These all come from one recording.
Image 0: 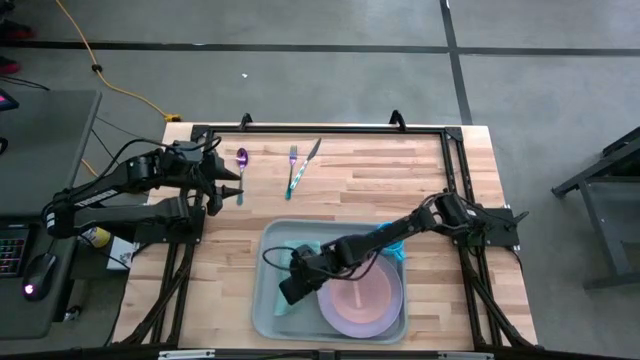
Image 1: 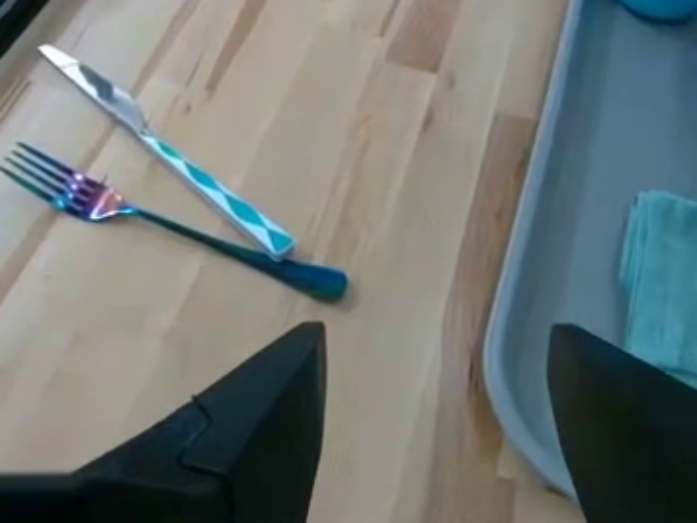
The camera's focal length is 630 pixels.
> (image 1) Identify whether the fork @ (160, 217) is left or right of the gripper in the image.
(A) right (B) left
(B)
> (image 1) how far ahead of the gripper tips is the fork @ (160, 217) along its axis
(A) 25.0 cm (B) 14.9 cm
(A)
